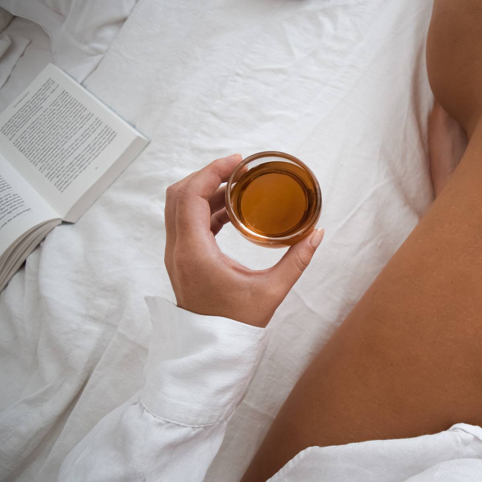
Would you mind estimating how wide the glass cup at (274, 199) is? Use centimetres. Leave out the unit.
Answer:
8.1
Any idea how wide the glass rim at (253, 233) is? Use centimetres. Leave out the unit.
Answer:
7.7
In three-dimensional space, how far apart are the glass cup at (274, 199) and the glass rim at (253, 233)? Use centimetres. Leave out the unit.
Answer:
3.5
